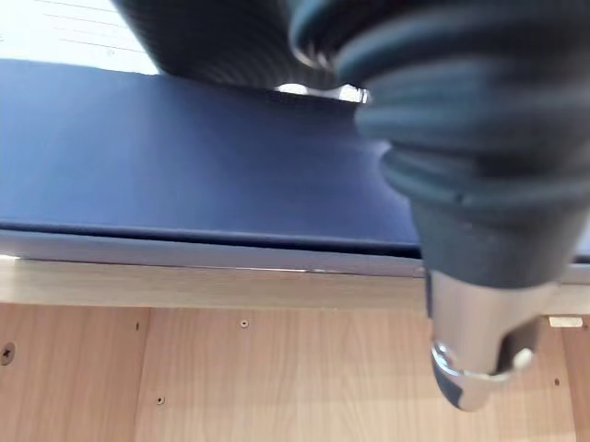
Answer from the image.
Prompt: What's the camera's distance to the surface at column 17, row 203? Reply in plain English.
Response: Estimated at 2.7 inches.

Prompt: What's the camera's distance to the surface at column 58, row 258? Reply in plain English.
Response: Estimated at 3.1 inches.

Prompt: What's the camera's distance to the surface at column 442, row 361? Reply in plain English.
Response: Estimated at 3.0 inches.

